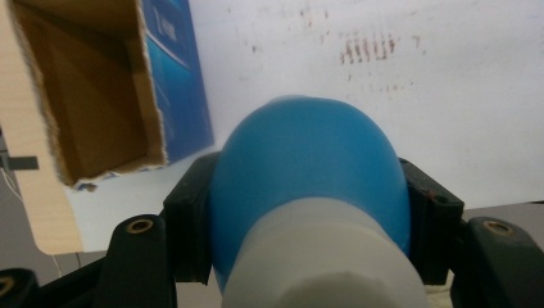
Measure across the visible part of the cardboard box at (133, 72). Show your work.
Actual span ≈ 16.4 cm
Edge pixels: (37, 94), (196, 58)
Span in pixels = sqrt((196 - 37)^2 + (94 - 58)^2) = 163 px
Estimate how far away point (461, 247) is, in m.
0.07
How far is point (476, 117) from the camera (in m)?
0.38
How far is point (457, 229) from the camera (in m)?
0.07
